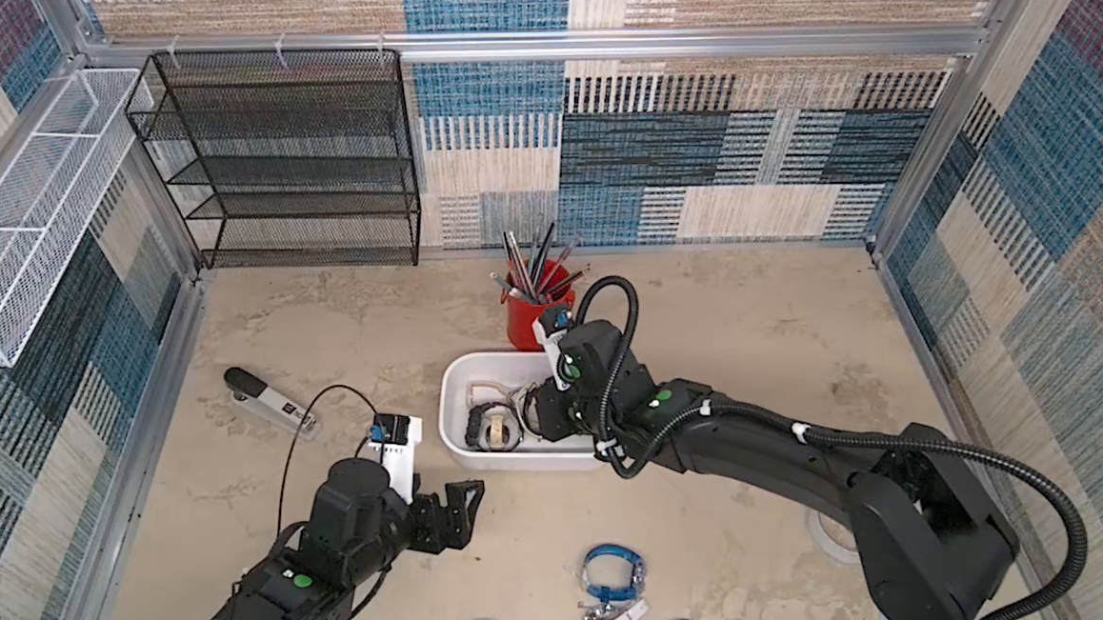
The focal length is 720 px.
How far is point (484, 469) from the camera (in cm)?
96.4
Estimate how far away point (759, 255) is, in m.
1.230
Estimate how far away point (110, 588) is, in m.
0.909
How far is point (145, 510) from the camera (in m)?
0.954
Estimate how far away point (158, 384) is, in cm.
113.3
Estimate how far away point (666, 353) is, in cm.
109.8
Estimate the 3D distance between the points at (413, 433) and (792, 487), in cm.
37.7
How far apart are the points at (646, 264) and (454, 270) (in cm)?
33.1
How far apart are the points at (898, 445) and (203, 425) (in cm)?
88.5
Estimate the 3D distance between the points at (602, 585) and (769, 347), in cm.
47.5
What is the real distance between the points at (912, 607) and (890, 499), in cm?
7.8
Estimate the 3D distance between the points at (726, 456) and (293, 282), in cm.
82.2
